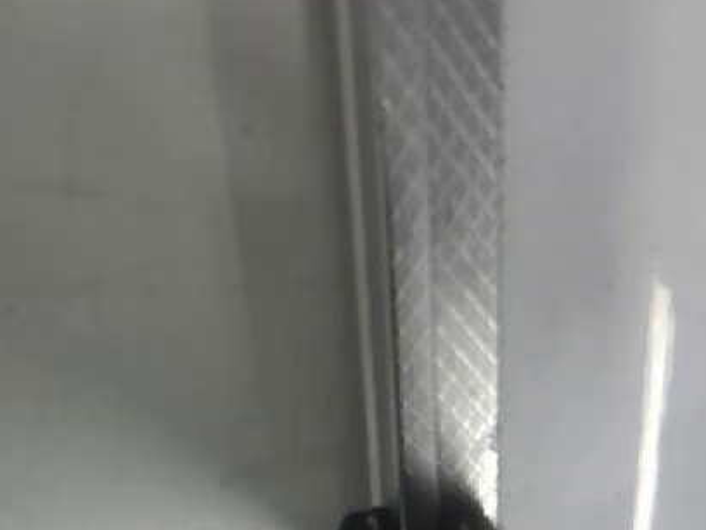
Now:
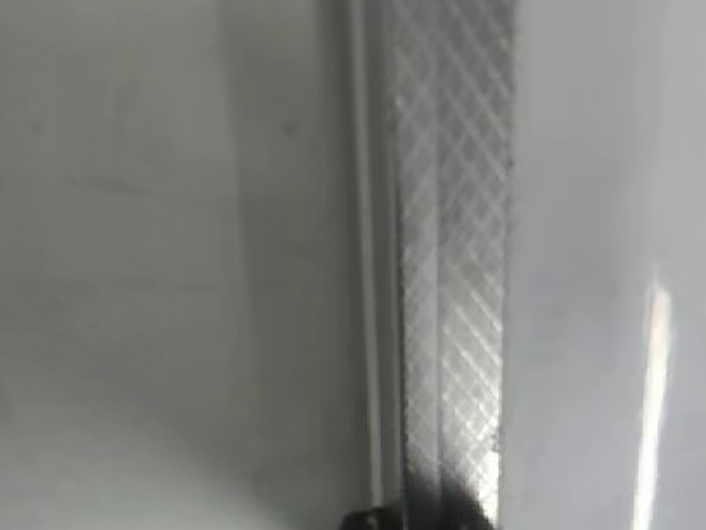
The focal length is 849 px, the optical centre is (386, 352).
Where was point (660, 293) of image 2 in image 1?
[658, 287]
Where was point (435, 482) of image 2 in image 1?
[433, 481]
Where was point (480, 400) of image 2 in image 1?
[476, 400]
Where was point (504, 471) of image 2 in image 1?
[502, 470]
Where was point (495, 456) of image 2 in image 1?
[493, 454]
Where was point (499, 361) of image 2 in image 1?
[494, 359]
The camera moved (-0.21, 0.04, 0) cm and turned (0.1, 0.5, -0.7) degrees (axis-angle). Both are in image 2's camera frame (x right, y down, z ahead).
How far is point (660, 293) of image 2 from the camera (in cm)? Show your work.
In image 1: (658, 287)
Lens distortion: small
Corrected for the turn = (658, 287) rotated by (-0.1, -0.5, 0.7) degrees = (651, 292)
Shift in x = 651 − 660 = -9 px, too small to triangulate
Depth ≈ 12.3 cm
